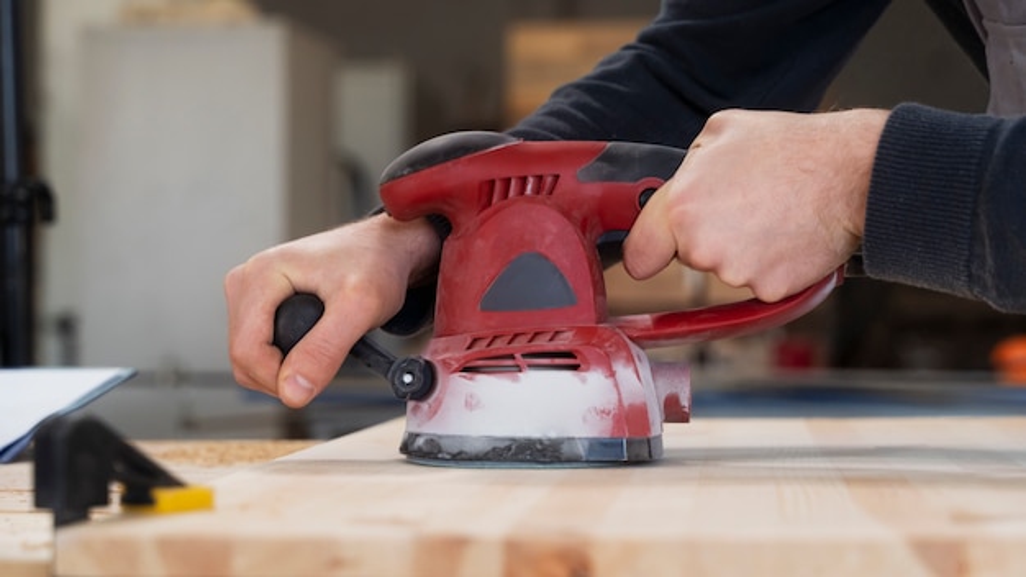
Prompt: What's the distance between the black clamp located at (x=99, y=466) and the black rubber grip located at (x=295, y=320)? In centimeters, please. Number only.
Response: 26.1

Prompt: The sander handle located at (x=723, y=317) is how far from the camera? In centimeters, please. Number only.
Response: 117.5

